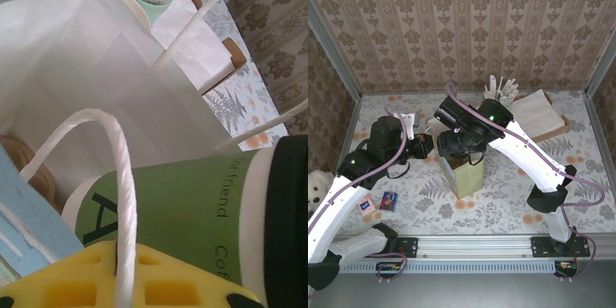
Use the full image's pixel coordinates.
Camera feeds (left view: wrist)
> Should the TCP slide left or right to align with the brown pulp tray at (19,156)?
Pretty sure it's left.
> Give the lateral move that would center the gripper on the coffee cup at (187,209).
Approximately 2.4 cm to the right.
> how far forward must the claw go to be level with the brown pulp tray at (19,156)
Approximately 25.0 cm.
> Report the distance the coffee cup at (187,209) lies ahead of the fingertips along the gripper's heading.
I'd say 2.5 cm.
